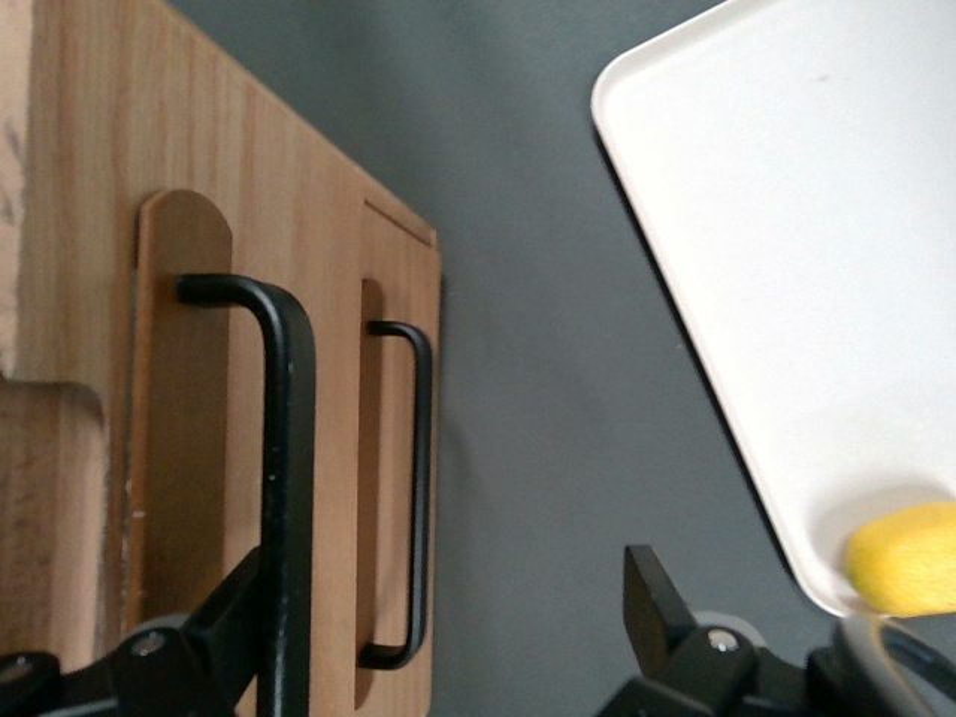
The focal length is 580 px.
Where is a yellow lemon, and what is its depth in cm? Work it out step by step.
Pixel: (901, 556)
Edges: (900, 511), (900, 616)
Size in pixels = 616 − 511 = 105 px
Real size ≈ 5.5 cm
Distance = focal length × real size / size in pixels = 580 × 5.5 / 105 = 30.4 cm
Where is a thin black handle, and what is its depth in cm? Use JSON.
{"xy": [280, 314], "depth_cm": 14.0}
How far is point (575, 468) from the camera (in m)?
0.389
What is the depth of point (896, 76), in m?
0.348
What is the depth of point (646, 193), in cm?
38.0
